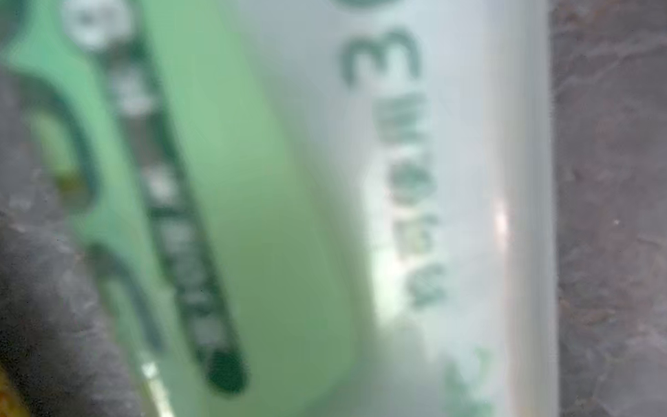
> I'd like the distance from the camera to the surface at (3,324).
about 10.7 centimetres
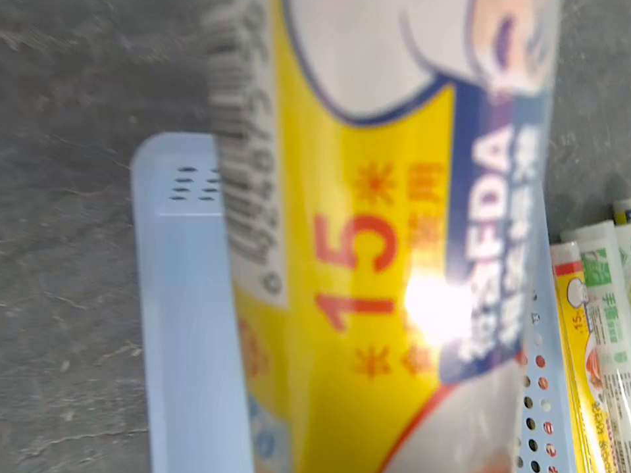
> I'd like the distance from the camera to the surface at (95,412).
about 25.6 centimetres
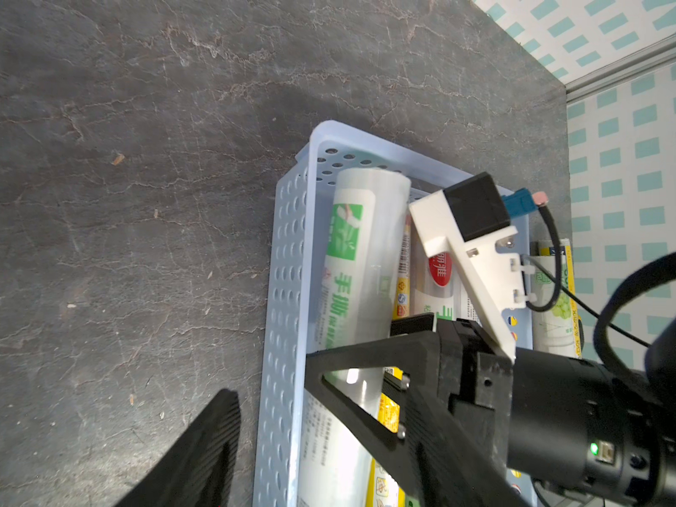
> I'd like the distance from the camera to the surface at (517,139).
about 48.5 centimetres
